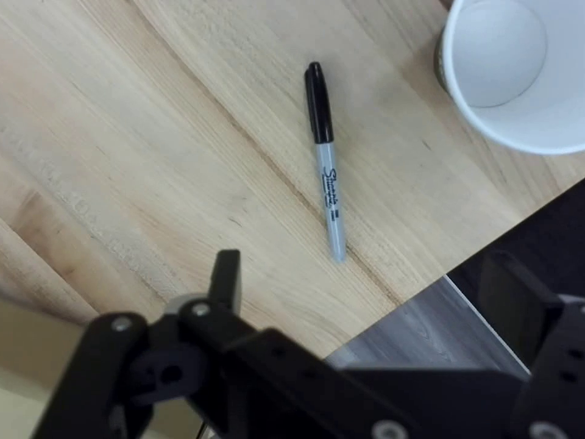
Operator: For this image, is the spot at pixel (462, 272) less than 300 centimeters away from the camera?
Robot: yes
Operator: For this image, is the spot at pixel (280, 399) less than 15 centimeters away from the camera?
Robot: yes
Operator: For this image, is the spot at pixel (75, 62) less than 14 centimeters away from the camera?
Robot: no
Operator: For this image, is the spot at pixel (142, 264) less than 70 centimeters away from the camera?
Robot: yes
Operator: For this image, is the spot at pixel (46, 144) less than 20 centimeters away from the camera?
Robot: no
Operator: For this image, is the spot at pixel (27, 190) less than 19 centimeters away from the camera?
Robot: no
